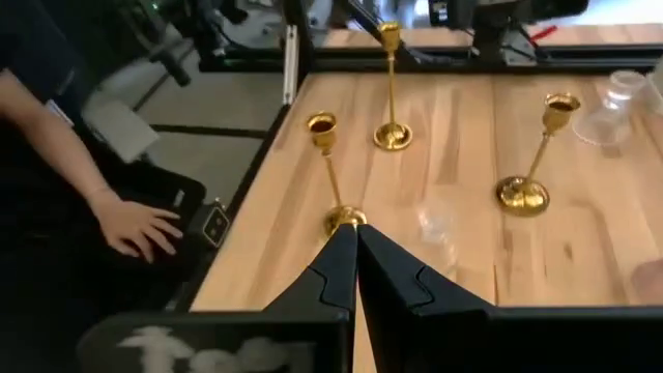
gripper lateral delta to the tall gold holder at x=521, y=193 ... 24.3 cm right
TCP approach distance the tall gold holder at x=521, y=193 ... 31.7 cm
